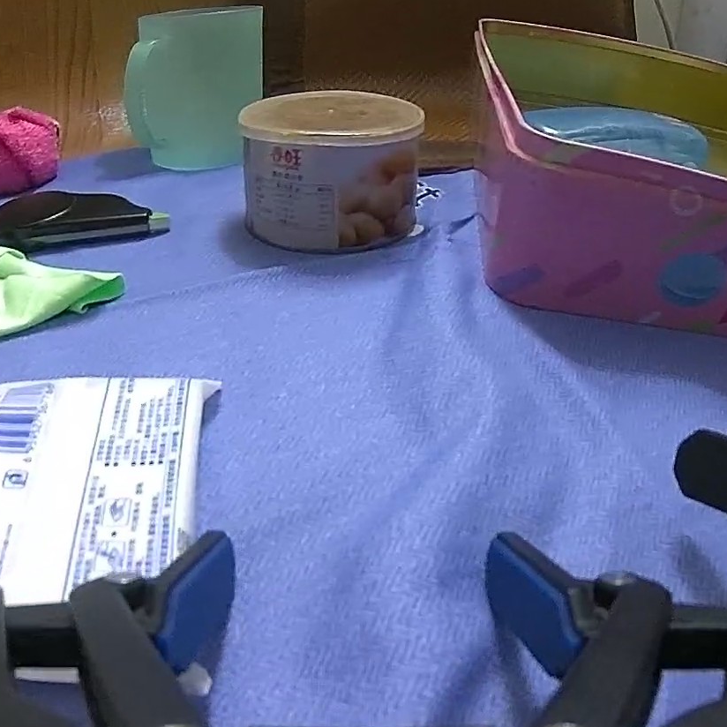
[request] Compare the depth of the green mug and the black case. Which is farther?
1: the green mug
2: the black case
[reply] 1
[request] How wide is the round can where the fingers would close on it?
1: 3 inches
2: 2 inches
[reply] 1
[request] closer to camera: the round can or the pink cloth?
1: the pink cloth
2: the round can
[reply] 2
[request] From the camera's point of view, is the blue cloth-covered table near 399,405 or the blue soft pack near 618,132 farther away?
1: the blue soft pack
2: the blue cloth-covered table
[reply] 1
